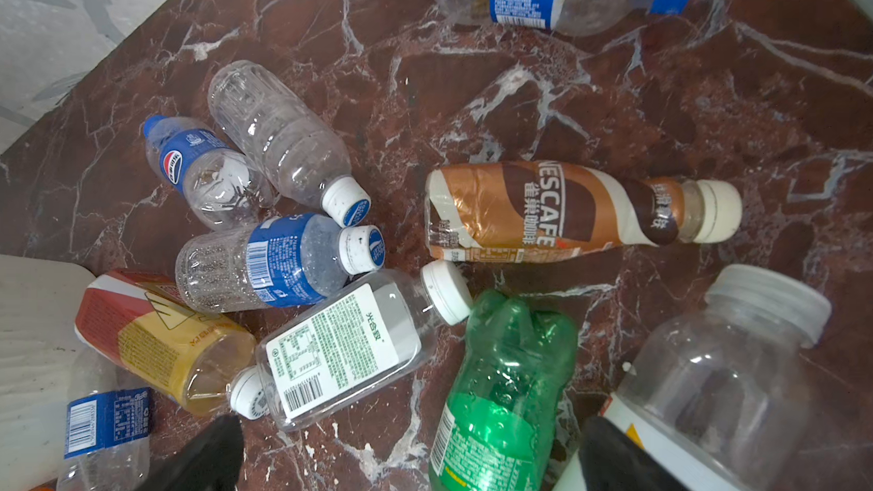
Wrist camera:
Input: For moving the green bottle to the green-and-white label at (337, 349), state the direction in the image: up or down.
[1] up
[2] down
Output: [1] up
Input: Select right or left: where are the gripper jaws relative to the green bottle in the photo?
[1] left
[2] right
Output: [1] left
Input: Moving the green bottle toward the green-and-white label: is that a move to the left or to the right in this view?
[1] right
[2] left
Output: [2] left
